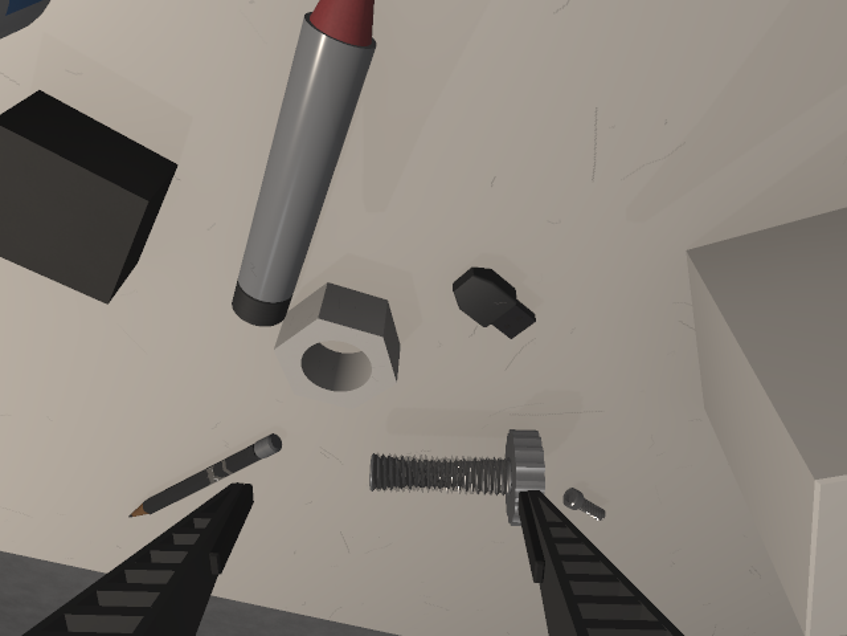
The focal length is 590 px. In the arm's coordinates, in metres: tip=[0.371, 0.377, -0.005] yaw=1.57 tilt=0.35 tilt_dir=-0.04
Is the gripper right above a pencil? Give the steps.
Pencil: pixel (211, 475)
Where the gripper would land: (402, 319)
Offset right in the picture ≈ -0.088 m
Offset up in the picture ≈ -0.090 m
Picture right, in the arm's axes = (cos(yaw), sin(yaw)) = (cos(1.57), sin(1.57)) = (0.001, 1.000)
Picture up, in the arm's axes = (-sin(yaw), cos(yaw)) = (-1.000, 0.001)
Move = offset right * picture right + offset up * picture up = -0.088 * (0.001, 1.000) + (-0.090) * (-1.000, 0.001) = (0.090, -0.088) m
New position = tip + move = (0.371, 0.377) + (0.090, -0.088) = (0.461, 0.289) m
Distance to move = sqrt(0.090^2 + (-0.088)^2) = 0.126 m
Lined up (within 0.02 m)? 0.126 >= 0.02, so no
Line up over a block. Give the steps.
Block: pixel (76, 196)
Where the gripper would land: (402, 319)
Offset right in the picture ≈ -0.088 m
Offset up in the picture ≈ 0.060 m
Picture right, in the arm's axes = (cos(yaw), sin(yaw)) = (cos(1.57), sin(1.57)) = (0.001, 1.000)
Picture up, in the arm's axes = (-sin(yaw), cos(yaw)) = (-1.000, 0.001)
Move = offset right * picture right + offset up * picture up = -0.088 * (0.001, 1.000) + 0.060 * (-1.000, 0.001) = (-0.060, -0.088) m
New position = tip + move = (0.371, 0.377) + (-0.060, -0.088) = (0.311, 0.289) m
Distance to move = sqrt((-0.060)^2 + (-0.088)^2) = 0.107 m
Lined up already (within 0.02 m)? 0.107 >= 0.02, so no
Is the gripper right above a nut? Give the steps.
Nut: pixel (331, 366)
Where the gripper would land: (402, 319)
Offset right in the picture ≈ -0.027 m
Offset up in the picture ≈ -0.017 m
Picture right, in the arm's axes = (cos(yaw), sin(yaw)) = (cos(1.57), sin(1.57)) = (0.001, 1.000)
Picture up, in the arm's axes = (-sin(yaw), cos(yaw)) = (-1.000, 0.001)
Move = offset right * picture right + offset up * picture up = -0.027 * (0.001, 1.000) + (-0.017) * (-1.000, 0.001) = (0.017, -0.027) m
New position = tip + move = (0.371, 0.377) + (0.017, -0.027) = (0.388, 0.350) m
Distance to move = sqrt(0.017^2 + (-0.027)^2) = 0.032 m
Lined up (within 0.02 m)? 0.032 >= 0.02, so no
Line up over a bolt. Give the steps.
Bolt: pixel (470, 473)
Where the gripper would land: (402, 319)
Offset right in the picture ≈ 0.028 m
Offset up in the picture ≈ -0.061 m
Picture right, in the arm's axes = (cos(yaw), sin(yaw)) = (cos(1.57), sin(1.57)) = (0.001, 1.000)
Picture up, in the arm's axes = (-sin(yaw), cos(yaw)) = (-1.000, 0.001)
Move = offset right * picture right + offset up * picture up = 0.028 * (0.001, 1.000) + (-0.061) * (-1.000, 0.001) = (0.061, 0.028) m
New position = tip + move = (0.371, 0.377) + (0.061, 0.028) = (0.432, 0.405) m
Distance to move = sqrt(0.061^2 + 0.028^2) = 0.067 m
Lined up already (within 0.02 m)? 0.067 >= 0.02, so no
